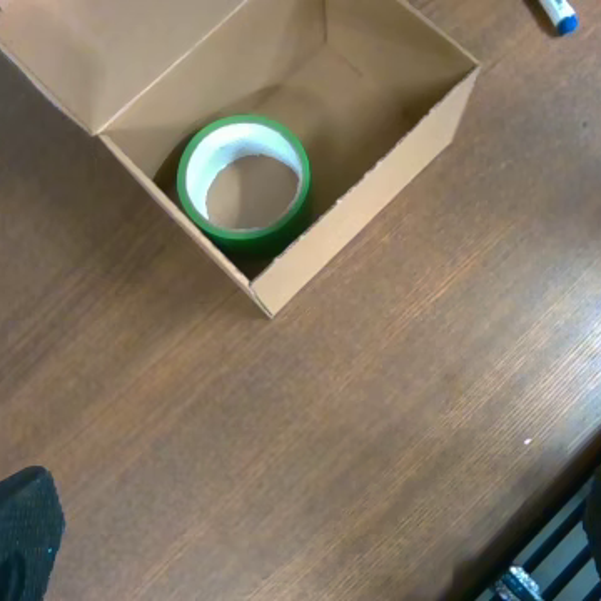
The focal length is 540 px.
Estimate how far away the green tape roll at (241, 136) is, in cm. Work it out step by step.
True span ≈ 9.3 cm
Edge pixels: (243, 116), (243, 252)
Span in pixels = 252 - 116 = 136 px
Depth = focal length * true span / span in pixels = 540 * 9.3 / 136 = 36.9 cm
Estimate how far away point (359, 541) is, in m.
0.365
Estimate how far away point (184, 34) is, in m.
0.330
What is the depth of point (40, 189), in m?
0.418
